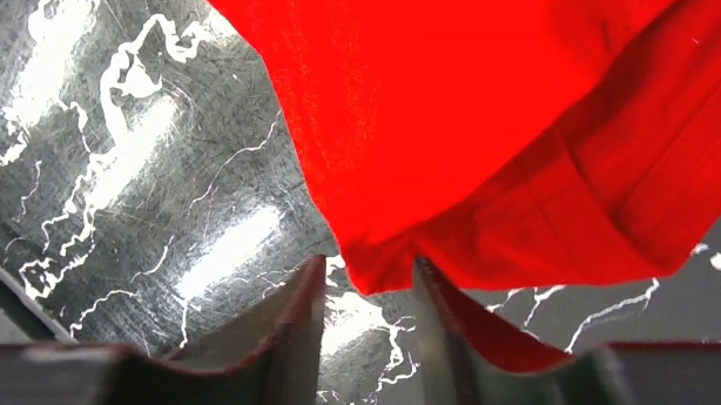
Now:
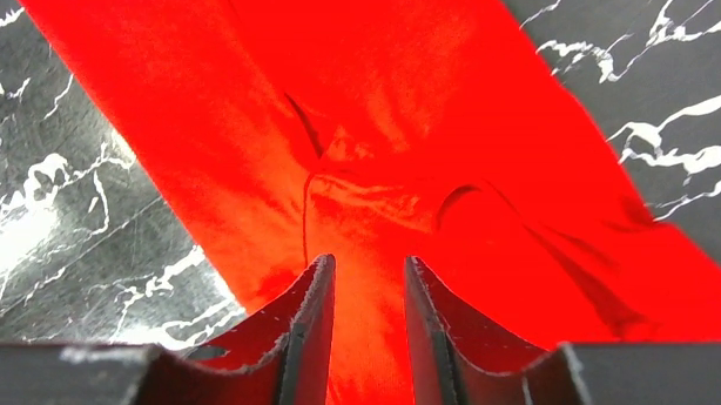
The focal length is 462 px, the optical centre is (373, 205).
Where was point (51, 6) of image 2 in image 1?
out of view
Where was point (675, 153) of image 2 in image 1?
out of view
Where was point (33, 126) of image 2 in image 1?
out of view
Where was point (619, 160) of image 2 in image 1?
out of view
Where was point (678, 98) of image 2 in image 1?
out of view
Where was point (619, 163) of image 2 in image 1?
out of view
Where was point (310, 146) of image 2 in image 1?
out of view
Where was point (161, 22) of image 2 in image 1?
out of view
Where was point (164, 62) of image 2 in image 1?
out of view
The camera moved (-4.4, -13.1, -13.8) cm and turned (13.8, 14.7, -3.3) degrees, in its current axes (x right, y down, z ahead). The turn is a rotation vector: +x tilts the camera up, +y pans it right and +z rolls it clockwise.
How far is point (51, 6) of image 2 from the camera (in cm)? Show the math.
Same point in image 1: out of view, so can't triangulate
Estimated depth ≈ 26.8 cm
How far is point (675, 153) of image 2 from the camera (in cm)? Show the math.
Same point in image 1: out of view, so can't triangulate
Estimated depth ≈ 24.7 cm
